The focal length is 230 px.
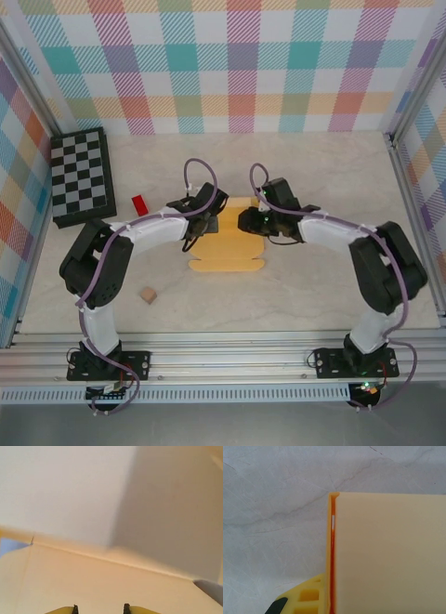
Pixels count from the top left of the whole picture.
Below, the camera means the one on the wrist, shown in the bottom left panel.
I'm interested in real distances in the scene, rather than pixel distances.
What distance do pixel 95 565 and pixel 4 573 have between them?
0.119 meters

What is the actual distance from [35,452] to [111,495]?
37mm

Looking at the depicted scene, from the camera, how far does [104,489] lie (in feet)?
0.201

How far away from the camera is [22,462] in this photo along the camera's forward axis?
8.0 centimetres

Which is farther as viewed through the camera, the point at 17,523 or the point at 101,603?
the point at 101,603

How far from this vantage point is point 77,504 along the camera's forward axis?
0.212 feet

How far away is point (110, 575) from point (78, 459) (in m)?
0.118

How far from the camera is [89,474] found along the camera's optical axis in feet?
0.212

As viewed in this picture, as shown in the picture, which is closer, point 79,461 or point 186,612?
point 79,461

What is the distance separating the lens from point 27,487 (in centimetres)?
7.6

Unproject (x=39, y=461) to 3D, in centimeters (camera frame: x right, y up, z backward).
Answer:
(-2.4, 2.3, -7.6)

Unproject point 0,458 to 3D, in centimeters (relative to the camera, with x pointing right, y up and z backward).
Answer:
(-4.3, 2.8, -8.7)

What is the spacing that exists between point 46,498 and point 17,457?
24 mm

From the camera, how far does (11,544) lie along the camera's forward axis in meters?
0.234

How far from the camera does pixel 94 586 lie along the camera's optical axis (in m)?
0.179

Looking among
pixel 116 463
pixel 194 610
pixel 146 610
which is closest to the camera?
pixel 116 463

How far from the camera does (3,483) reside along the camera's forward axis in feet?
0.272

